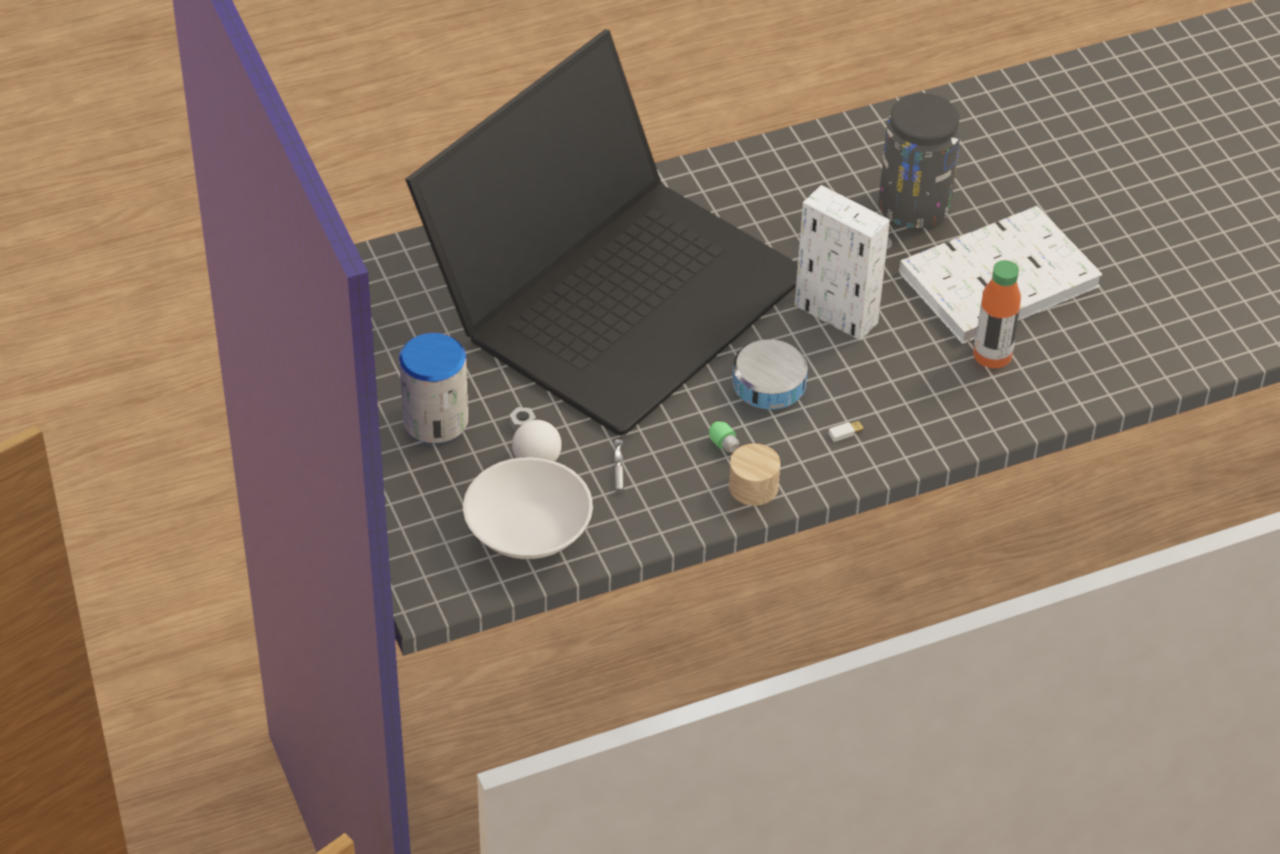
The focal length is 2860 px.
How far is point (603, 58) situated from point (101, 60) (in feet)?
6.254

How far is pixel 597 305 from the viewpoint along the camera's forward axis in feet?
11.042

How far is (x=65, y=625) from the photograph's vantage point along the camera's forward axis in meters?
3.490

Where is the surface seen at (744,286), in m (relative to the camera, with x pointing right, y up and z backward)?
(0.124, 0.167, -3.393)

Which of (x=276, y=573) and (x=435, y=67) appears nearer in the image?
(x=276, y=573)

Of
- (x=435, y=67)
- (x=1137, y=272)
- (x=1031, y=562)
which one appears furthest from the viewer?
(x=435, y=67)

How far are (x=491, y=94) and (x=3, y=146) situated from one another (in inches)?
33.27

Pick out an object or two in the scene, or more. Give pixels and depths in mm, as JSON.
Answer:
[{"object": "cylinder", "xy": [754, 474], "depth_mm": 3153}, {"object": "box", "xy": [841, 262], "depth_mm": 3287}]

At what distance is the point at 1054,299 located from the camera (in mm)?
3392

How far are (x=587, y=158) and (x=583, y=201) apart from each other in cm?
5.1

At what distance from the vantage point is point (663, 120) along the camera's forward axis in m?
4.986

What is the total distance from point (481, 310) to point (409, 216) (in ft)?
4.946

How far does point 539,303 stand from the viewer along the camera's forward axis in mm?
3366

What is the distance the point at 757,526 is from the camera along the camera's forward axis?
10.358ft

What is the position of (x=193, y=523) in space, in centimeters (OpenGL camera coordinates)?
(-67.8, -14.7, -434.9)

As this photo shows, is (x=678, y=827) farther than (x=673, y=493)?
No

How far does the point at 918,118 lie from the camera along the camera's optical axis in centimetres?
339.3

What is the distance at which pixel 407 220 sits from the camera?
4805 mm
